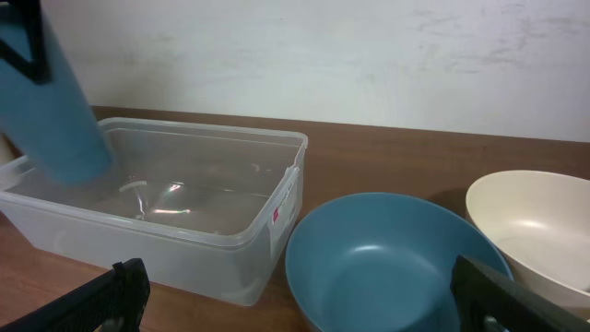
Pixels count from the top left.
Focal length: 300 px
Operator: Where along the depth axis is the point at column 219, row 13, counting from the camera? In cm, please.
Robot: 59.1cm from the camera.
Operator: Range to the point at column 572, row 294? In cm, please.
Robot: 21.0cm from the camera.
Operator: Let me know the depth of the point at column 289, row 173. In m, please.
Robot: Somewhere near 0.286m.
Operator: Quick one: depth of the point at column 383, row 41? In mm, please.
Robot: Estimated at 529mm.
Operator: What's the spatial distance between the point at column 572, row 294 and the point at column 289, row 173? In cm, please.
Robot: Somewhere around 23.1cm.
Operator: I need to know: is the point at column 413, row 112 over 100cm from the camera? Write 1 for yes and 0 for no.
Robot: 0
